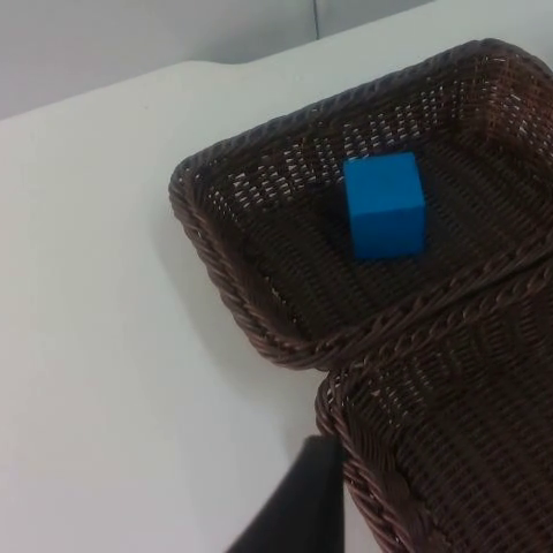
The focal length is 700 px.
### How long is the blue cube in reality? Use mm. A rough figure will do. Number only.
71

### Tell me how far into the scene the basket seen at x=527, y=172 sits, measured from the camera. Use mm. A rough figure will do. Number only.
545

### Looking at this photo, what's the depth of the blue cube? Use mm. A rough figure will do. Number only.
461

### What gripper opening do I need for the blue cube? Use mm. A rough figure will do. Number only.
49

